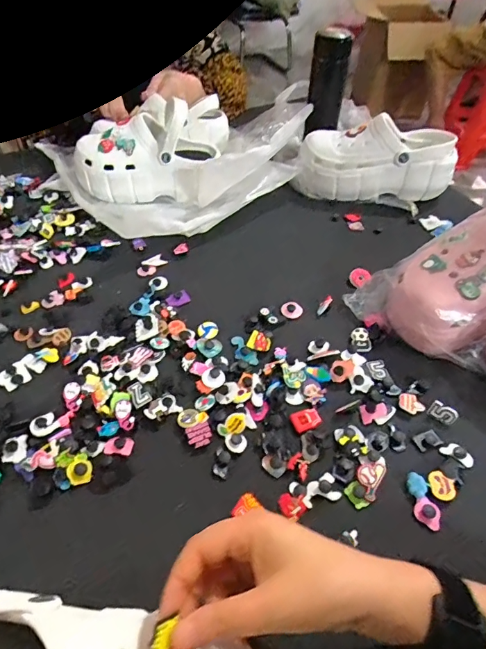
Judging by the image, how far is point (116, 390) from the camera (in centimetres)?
43.0

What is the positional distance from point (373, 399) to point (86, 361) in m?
0.322

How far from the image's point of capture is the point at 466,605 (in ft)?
0.797

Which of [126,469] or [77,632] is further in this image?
[126,469]

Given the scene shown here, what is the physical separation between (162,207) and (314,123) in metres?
0.335

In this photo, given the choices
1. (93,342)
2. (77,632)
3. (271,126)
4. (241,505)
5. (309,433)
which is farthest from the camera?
(271,126)

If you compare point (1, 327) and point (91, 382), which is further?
point (1, 327)

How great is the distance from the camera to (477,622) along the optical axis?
0.238 meters

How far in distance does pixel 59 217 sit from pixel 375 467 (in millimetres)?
573

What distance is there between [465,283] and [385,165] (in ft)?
0.969

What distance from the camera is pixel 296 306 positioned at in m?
0.526

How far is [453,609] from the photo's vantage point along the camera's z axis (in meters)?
0.239

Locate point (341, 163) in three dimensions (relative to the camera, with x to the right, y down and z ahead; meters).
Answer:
(0.158, -0.259, 0.664)

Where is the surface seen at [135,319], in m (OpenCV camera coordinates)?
(-0.133, -0.006, 0.512)

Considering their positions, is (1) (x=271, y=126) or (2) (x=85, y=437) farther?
(1) (x=271, y=126)

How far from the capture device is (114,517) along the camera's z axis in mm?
361

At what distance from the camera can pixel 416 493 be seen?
0.374 meters

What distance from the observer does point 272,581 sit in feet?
0.771

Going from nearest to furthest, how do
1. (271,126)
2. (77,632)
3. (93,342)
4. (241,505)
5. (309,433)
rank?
(77,632) → (241,505) → (309,433) → (93,342) → (271,126)

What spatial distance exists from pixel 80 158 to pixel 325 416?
547 millimetres

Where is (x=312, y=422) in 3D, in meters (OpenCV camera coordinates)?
(0.070, 0.100, 0.420)

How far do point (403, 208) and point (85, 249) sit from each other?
49.9 centimetres

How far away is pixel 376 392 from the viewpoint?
0.443 meters
